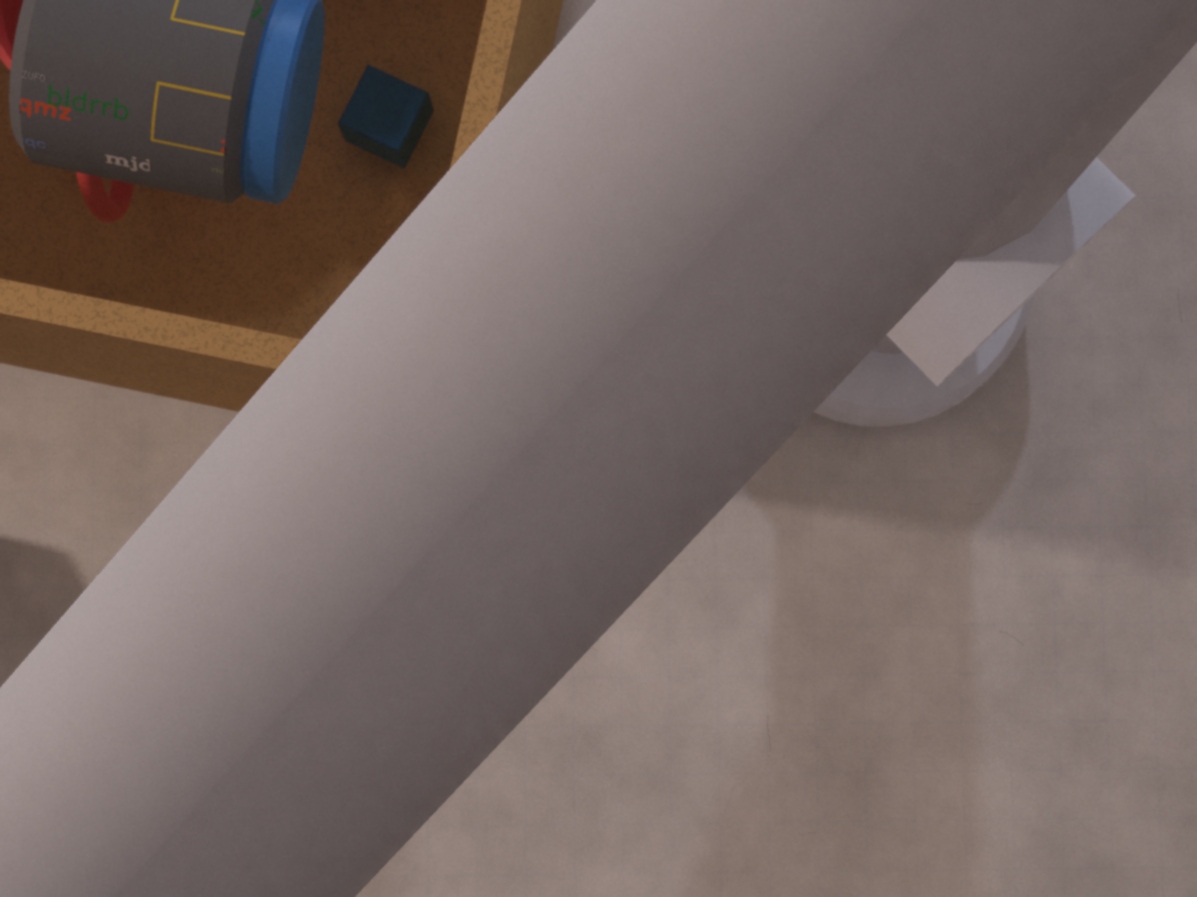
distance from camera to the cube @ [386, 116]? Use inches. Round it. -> 38
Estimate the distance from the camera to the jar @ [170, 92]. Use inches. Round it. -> 31
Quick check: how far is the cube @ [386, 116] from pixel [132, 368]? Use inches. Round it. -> 6
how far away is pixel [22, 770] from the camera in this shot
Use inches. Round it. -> 15
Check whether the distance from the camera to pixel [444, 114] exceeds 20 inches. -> yes
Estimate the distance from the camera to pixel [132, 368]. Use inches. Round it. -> 35
